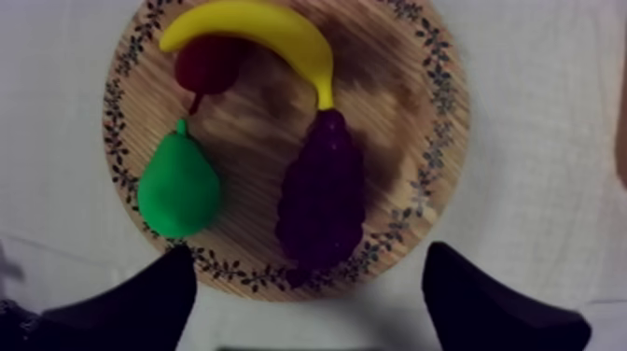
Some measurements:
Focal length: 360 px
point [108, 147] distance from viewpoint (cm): 28
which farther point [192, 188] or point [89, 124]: point [89, 124]
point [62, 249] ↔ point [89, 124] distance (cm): 15
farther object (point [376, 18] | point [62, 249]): point [62, 249]
